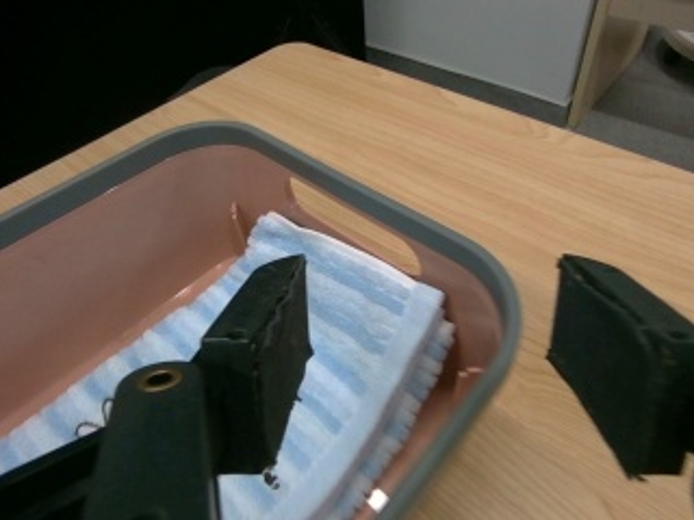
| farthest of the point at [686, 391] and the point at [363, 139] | the point at [363, 139] |
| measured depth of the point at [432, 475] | 116 mm |
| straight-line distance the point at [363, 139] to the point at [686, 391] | 323 mm |
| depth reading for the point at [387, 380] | 180 mm |
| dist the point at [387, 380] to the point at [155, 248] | 146 mm |
